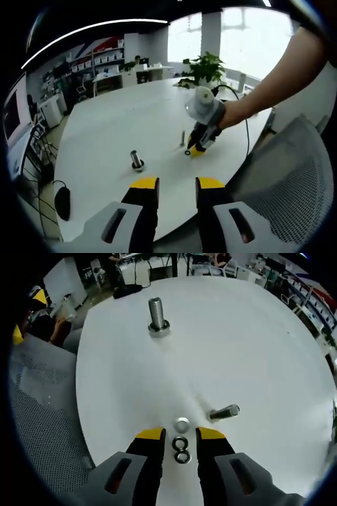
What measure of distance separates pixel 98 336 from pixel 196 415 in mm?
254

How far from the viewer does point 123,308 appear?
0.232 metres

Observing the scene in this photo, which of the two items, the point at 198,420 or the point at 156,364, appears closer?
the point at 198,420

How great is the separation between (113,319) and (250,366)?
30.9cm

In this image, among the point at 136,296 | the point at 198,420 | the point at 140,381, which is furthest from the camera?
the point at 136,296

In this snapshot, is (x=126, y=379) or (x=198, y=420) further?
(x=126, y=379)

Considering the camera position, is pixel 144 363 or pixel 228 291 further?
pixel 228 291

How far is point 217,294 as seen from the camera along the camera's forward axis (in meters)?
0.254

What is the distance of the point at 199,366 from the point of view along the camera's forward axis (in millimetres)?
151

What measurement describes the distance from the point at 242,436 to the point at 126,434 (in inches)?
5.73

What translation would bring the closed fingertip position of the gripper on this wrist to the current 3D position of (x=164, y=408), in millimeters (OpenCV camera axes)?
(-25, -20, 1)

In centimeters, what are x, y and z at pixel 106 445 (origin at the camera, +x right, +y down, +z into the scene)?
(-9.4, 8.9, 10.8)

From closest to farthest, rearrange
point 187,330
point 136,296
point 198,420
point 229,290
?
point 198,420
point 187,330
point 136,296
point 229,290

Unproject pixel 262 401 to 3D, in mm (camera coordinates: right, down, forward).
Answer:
(126, 33, 125)

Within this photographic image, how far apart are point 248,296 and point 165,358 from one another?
441 mm

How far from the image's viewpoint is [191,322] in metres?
0.191

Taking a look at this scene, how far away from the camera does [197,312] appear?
206mm

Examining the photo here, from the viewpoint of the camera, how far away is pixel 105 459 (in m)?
0.099

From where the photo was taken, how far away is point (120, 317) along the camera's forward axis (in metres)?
0.216

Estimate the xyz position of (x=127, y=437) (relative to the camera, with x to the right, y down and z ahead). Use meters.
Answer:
(-0.060, 0.072, 0.115)

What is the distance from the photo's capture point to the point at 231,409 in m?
0.072

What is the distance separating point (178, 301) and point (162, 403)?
0.243 meters

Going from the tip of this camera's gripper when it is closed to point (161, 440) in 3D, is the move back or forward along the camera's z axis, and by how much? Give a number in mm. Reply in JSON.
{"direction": "back", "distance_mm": 50}

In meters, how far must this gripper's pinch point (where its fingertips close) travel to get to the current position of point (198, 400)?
0.033

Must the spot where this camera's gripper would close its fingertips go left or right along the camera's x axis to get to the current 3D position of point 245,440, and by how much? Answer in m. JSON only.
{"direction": "right", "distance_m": 0.076}

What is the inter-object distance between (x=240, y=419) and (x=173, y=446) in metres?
0.089

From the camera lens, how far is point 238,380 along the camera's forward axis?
0.459ft
